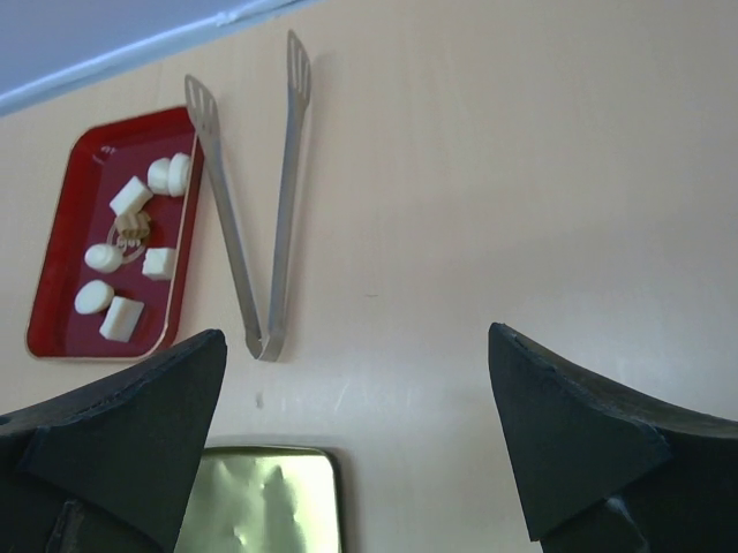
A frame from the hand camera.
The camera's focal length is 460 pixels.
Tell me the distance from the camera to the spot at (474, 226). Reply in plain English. The spot at (474, 226) sits about 31.3 cm away.
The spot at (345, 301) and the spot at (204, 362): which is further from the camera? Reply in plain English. It would be the spot at (345, 301).
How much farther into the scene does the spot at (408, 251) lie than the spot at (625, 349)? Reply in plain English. About 6.4 cm.
